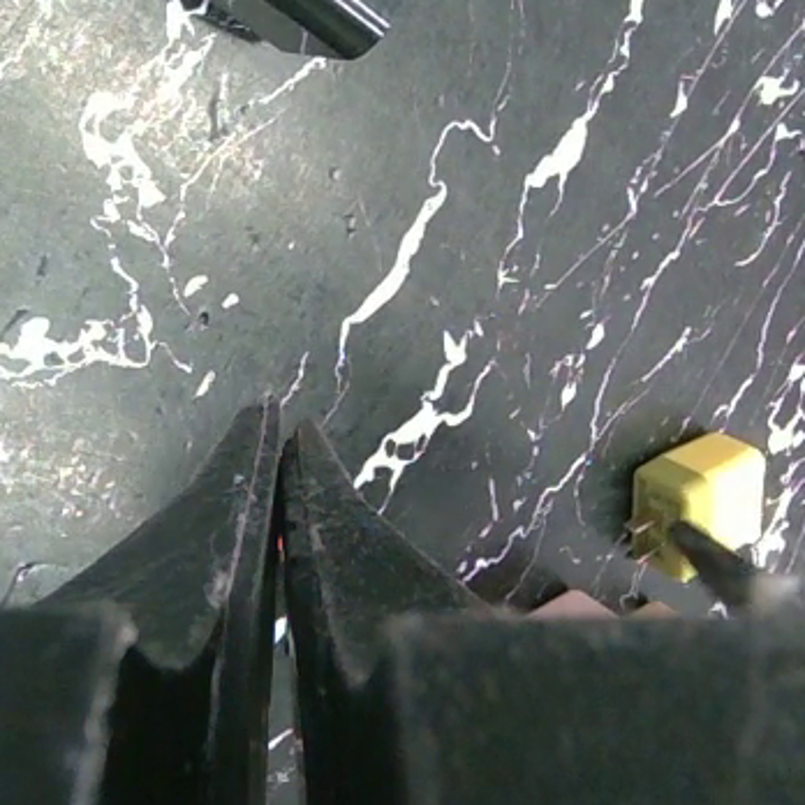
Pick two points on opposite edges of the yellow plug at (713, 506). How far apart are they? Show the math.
Physical size ≈ 5.0 cm
Opposite edges: (635, 503), (762, 509)
Size in pixels = √((762 − 635)² + (509 − 503)²) = 127 px
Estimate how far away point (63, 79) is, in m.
0.231
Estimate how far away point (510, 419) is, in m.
0.336
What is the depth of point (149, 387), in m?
0.265
